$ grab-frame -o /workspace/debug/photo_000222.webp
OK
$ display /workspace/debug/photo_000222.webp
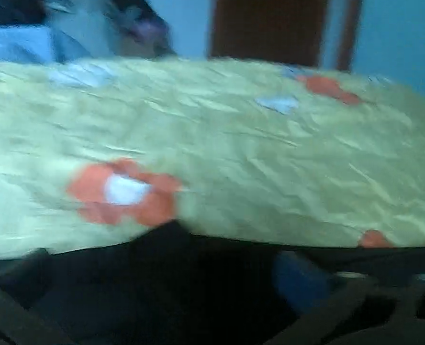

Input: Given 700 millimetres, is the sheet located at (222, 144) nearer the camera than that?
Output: yes
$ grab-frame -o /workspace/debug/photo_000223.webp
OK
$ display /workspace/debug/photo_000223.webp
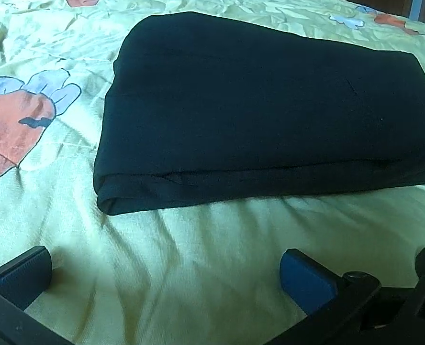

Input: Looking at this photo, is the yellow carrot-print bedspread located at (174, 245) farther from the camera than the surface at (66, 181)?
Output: no
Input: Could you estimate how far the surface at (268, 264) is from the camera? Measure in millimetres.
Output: about 153 millimetres
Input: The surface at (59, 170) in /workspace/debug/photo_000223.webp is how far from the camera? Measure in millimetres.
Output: about 186 millimetres
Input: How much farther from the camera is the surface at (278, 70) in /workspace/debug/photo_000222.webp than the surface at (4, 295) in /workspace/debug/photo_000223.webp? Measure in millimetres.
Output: 537 millimetres
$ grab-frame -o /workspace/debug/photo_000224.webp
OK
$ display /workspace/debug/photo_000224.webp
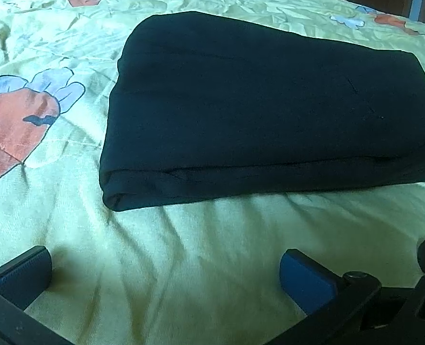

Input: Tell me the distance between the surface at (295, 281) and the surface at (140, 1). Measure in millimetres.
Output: about 508 millimetres
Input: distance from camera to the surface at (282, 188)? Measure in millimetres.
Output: about 185 millimetres
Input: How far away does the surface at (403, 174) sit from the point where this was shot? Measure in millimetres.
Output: about 200 millimetres
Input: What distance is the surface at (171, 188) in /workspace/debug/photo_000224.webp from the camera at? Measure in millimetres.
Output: about 171 millimetres
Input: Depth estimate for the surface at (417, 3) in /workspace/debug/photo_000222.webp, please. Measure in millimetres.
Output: about 1006 millimetres
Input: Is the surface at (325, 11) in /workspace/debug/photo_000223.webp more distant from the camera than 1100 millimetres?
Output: no
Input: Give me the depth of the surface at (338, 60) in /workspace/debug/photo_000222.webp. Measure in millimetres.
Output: about 1522 millimetres
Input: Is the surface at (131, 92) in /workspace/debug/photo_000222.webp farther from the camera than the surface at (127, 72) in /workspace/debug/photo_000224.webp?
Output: yes
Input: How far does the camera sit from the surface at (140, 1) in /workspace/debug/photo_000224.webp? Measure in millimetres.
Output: about 507 millimetres
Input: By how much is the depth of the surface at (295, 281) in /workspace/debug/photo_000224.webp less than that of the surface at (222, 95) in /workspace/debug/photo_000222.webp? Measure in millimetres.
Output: 362 millimetres
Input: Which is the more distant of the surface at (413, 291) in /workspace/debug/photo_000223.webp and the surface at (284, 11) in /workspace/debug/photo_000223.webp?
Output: the surface at (284, 11) in /workspace/debug/photo_000223.webp
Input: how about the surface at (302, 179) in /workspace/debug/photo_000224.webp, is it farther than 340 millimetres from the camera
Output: no
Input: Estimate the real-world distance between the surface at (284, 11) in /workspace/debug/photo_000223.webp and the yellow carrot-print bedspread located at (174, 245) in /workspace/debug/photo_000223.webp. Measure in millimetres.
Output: about 485 millimetres
